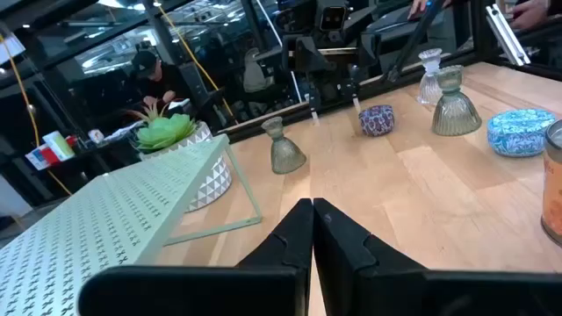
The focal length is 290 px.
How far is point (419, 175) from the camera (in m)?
0.383
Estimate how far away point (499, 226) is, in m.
0.272
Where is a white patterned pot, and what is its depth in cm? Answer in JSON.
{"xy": [215, 185], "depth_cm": 53.1}
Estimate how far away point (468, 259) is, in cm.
25.4
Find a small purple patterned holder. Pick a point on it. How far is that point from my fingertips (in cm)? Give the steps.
Where the fingertips would meet: pixel (309, 210), depth ≈ 11.0 cm
Small purple patterned holder: pixel (375, 117), depth ≈ 50.8 cm
Ahead = object depth - fingertip depth = 50.8 - 11.0 = 39.8 cm
Right of the fingertips ≈ 15.4 cm
Down from the fingertips ≈ -9.8 cm
Total distance = √(ahead² + right² + down²) = √(39.8² + 15.4² + (-9.8)²) = 43.8 cm
